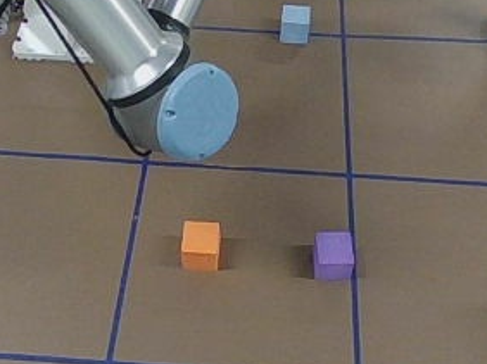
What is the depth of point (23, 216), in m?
1.179
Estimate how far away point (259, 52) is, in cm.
142.6
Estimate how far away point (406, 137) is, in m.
1.289
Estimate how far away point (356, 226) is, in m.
1.169
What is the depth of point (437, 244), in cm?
114.7
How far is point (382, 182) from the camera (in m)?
1.225
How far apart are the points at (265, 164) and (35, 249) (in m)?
0.457
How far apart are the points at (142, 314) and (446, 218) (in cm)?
57.7
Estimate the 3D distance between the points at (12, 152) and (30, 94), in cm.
15.7
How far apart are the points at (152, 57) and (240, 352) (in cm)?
52.3
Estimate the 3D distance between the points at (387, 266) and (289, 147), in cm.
31.0
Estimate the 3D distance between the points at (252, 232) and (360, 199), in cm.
21.6
